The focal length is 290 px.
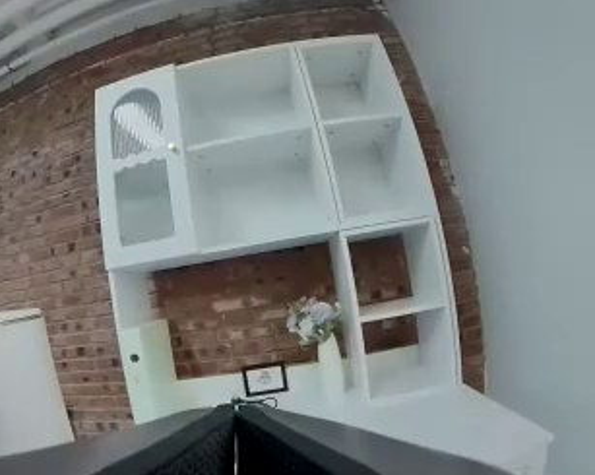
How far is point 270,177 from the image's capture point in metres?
1.116

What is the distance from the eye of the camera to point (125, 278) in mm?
856

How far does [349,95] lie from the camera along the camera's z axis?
120.0 cm

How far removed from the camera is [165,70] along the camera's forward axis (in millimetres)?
874

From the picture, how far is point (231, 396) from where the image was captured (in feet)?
3.175

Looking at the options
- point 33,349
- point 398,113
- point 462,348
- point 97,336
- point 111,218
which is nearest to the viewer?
point 33,349

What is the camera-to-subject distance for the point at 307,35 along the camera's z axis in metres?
1.327

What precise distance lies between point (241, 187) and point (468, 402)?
101.8cm

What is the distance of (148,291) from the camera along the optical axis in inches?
40.17

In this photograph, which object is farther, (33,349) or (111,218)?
(111,218)

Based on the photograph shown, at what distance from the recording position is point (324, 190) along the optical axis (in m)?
0.914

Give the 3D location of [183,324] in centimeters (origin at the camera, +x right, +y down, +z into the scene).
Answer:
(-45.3, 35.0, 107.9)

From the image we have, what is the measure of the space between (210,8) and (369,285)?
159.2 cm

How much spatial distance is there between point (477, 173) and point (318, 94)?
2.314 feet

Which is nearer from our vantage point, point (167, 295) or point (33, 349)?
point (33, 349)

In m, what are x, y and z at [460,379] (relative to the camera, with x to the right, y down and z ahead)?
(0.522, 0.422, 0.826)

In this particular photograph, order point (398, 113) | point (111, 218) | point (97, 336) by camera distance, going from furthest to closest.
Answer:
point (97, 336) > point (398, 113) > point (111, 218)

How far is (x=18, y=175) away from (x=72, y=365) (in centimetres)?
104.9

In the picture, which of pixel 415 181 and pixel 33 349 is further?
pixel 415 181

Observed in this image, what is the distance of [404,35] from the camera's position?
1347mm

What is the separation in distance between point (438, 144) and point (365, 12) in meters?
0.801

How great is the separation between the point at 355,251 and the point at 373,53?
73.6cm

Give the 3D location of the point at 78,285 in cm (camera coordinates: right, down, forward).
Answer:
(-96.8, 20.5, 106.5)
